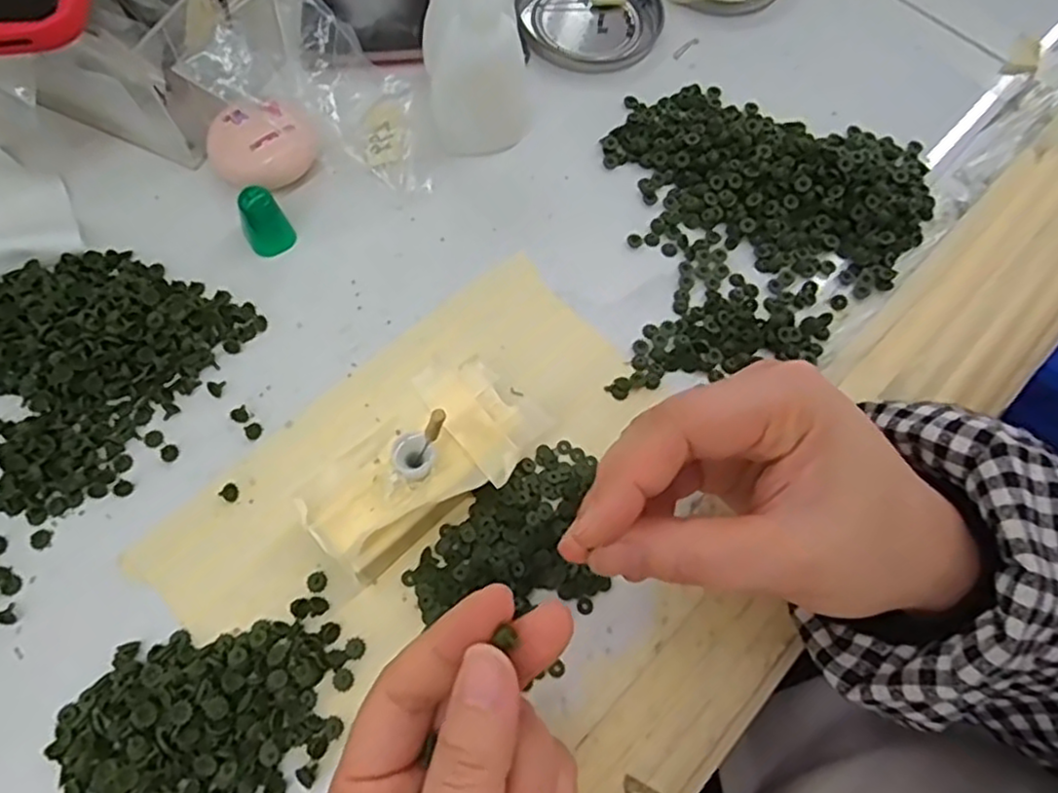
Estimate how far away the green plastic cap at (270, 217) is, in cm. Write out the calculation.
Edge pixels: (243, 188), (283, 253)
Actual size ≈ 3.4 cm
Size in pixels = √((283 − 243)² + (253 − 188)²) = 76 px
Focal length ≈ 680 px
Depth = focal length × actual size ÷ size in pixels = 680 × 3.4 ÷ 76 = 30.4 cm
